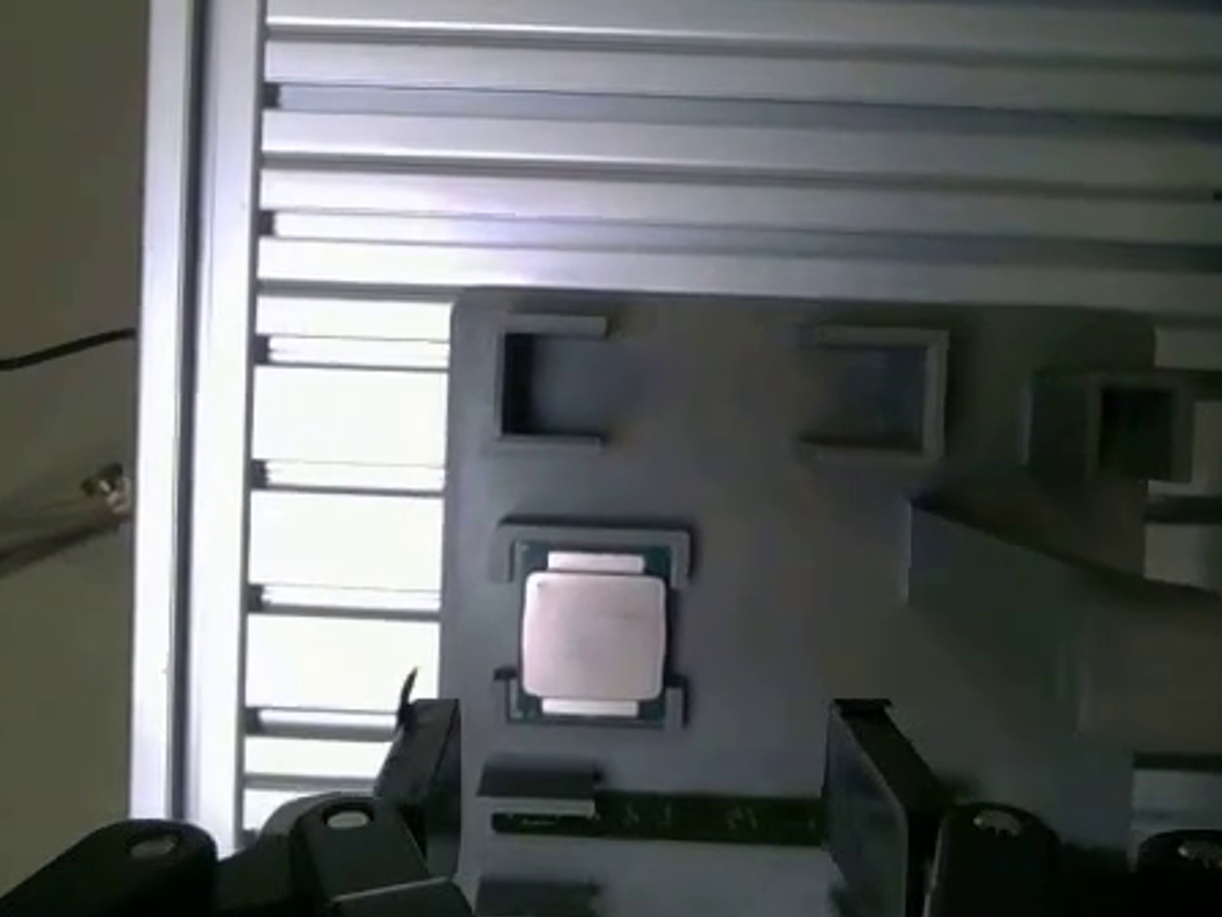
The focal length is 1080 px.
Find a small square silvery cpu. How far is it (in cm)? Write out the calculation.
Location: (593, 626)
Edges: (522, 641), (666, 641)
Apparent size = 666 − 522 = 144 px
Actual size ≈ 4.3 cm
Distance from the camera = focal length × actual size / apparent size = 1080 × 4.3 / 144 = 32.2 cm
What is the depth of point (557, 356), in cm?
33.3
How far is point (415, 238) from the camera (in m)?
0.339
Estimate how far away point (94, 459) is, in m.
1.186
